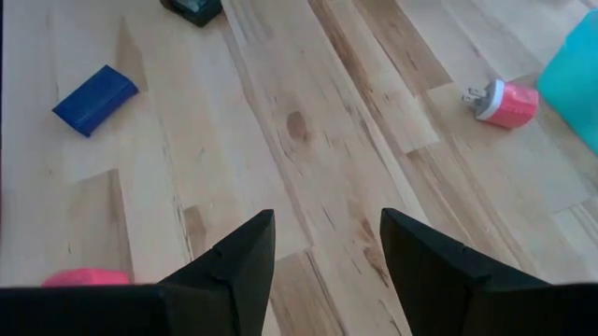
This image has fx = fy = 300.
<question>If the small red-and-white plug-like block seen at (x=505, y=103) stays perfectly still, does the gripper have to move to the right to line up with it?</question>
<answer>yes</answer>
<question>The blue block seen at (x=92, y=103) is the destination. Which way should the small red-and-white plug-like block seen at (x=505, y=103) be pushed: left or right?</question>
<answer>left</answer>
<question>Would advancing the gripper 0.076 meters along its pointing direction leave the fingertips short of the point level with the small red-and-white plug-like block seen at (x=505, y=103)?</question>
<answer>yes</answer>
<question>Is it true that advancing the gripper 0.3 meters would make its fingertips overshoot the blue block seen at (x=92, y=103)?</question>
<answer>yes</answer>
